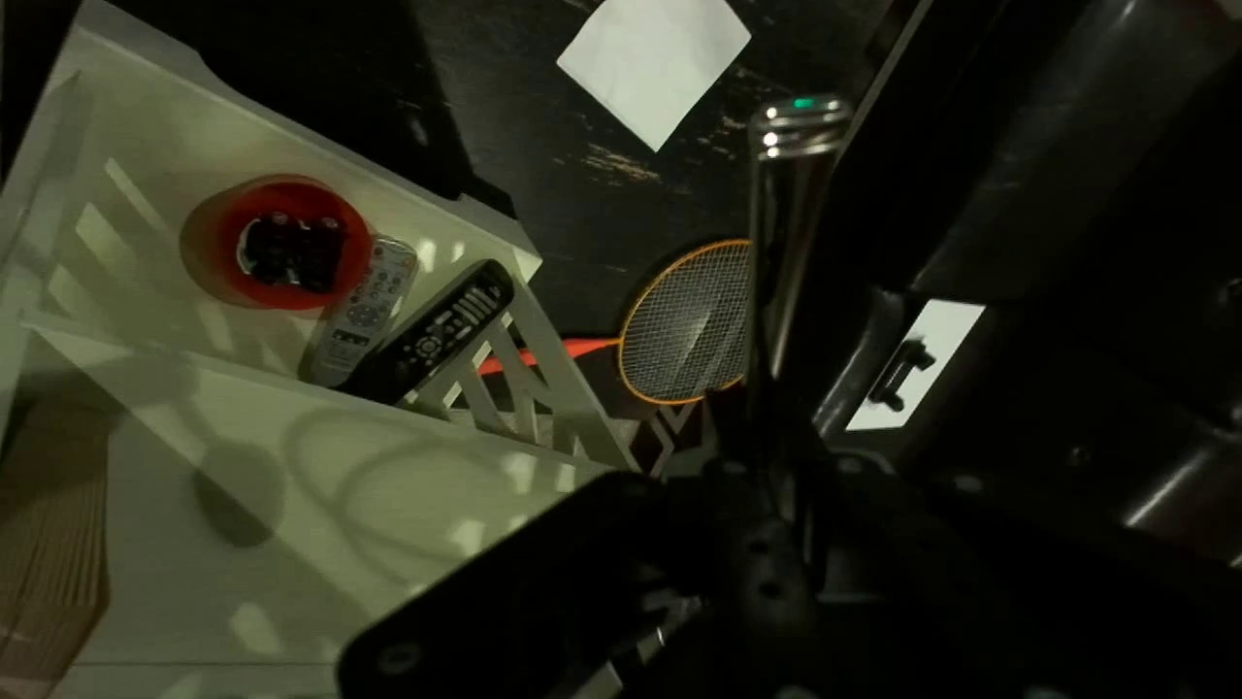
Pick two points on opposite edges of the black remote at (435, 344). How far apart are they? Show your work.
Real size ≈ 5.5 cm
Edges: (414, 320), (449, 360)
Apparent size = √((449 - 414)² + (360 - 320)²) = 53 px
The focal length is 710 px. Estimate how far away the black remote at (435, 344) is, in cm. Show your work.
Distance from the camera = focal length · real size / apparent size = 710 · 5.5 / 53 = 73.7 cm
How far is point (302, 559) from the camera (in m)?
0.436
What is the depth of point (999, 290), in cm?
135.1
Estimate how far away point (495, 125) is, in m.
0.738
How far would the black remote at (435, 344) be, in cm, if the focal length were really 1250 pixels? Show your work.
Distance from the camera = focal length · real size / apparent size = 1250 · 5.5 / 53 = 129.7 cm
